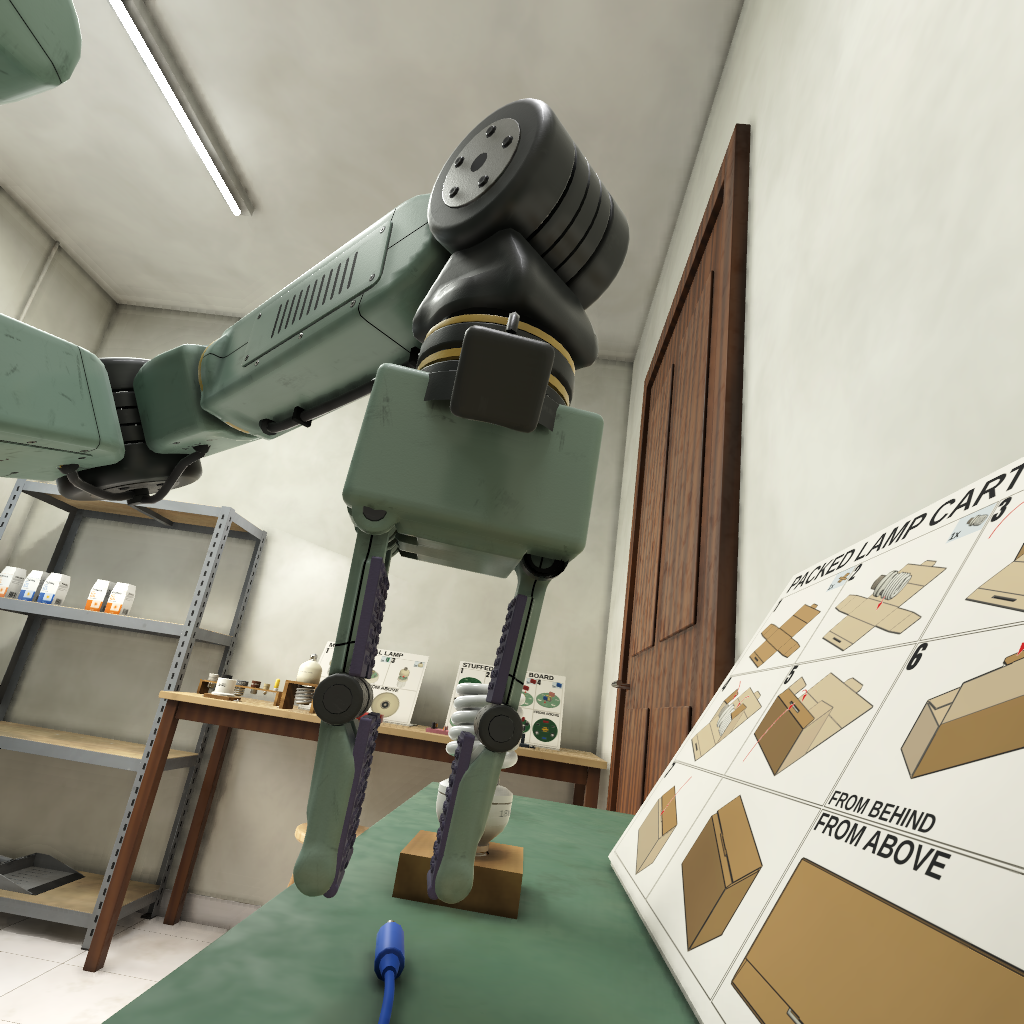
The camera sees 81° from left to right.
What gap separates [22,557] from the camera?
269.1cm

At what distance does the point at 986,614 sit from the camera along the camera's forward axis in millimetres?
241

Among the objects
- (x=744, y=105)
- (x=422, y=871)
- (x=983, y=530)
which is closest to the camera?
(x=983, y=530)

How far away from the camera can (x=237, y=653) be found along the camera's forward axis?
253.4 cm

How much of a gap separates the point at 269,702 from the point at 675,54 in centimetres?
252.0

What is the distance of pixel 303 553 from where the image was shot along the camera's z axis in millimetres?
2667

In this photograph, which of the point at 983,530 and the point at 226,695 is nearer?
the point at 983,530

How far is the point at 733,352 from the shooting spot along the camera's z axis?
3.450ft

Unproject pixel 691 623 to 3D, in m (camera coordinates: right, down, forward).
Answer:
(0.323, 0.201, 1.080)

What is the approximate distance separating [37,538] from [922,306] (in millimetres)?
3347

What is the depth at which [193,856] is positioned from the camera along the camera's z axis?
2.243 metres

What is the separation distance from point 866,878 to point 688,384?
4.262ft

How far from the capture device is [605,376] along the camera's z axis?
2.919 m

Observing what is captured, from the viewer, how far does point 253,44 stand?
67.98 inches

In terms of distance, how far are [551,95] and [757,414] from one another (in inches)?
53.36

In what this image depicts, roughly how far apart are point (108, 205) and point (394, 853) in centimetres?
295.4

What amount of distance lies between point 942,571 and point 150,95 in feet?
8.338

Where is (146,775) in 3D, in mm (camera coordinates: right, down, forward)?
(-1184, 853, 1942)

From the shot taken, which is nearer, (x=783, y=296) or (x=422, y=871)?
(x=422, y=871)

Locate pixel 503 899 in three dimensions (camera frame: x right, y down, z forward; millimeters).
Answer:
(-5, 213, 330)

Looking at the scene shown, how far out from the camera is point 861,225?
0.661 meters

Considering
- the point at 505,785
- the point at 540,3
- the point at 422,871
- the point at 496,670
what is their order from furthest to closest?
the point at 505,785
the point at 540,3
the point at 422,871
the point at 496,670

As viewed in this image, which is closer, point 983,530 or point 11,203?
point 983,530
